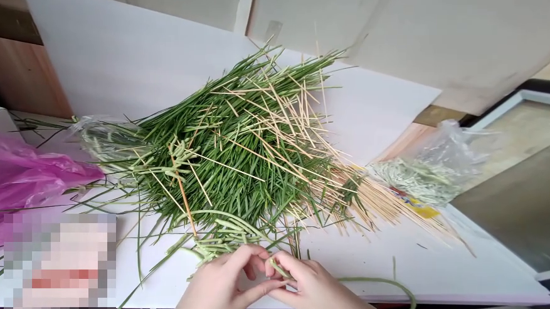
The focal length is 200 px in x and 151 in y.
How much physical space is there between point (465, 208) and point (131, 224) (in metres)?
1.008

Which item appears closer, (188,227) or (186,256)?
(186,256)

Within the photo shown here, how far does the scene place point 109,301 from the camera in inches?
7.37

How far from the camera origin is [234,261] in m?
0.190

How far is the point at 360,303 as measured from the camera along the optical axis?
0.654 feet

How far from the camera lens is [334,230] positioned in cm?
43.7

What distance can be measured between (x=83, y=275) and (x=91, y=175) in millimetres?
266

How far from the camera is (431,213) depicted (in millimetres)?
599

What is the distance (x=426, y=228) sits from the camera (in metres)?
0.543

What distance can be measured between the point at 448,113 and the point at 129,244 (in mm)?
1023

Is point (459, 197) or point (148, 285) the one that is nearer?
point (148, 285)

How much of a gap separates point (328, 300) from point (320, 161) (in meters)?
0.389

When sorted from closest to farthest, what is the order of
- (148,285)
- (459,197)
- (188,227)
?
(148,285) → (188,227) → (459,197)

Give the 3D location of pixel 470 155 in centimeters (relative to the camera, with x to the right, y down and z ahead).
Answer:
(47.4, 1.3, 57.0)

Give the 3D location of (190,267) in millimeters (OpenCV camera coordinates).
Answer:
(-128, 227, 254)

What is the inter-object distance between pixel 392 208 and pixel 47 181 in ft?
2.639

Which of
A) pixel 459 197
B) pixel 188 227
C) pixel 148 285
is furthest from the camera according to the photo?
pixel 459 197

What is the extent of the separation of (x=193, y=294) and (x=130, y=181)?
320 millimetres

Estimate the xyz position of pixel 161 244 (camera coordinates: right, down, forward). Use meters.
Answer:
(-0.183, 0.191, 0.273)

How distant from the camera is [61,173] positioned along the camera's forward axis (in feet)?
1.057

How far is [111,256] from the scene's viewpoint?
0.260m

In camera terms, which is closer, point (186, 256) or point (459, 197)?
point (186, 256)

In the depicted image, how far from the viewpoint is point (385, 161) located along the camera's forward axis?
852 millimetres
